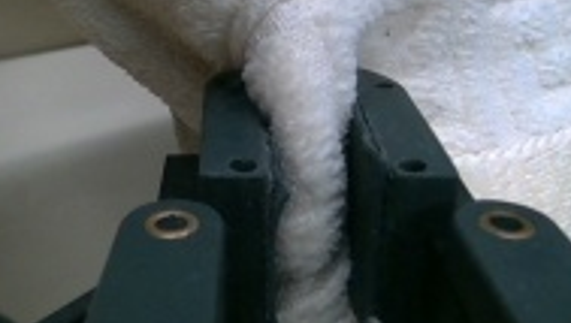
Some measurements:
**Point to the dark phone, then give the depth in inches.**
I'd need a view that shows the dark phone, and this one doesn't.

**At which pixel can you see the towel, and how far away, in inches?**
(315,25), 3.7 inches

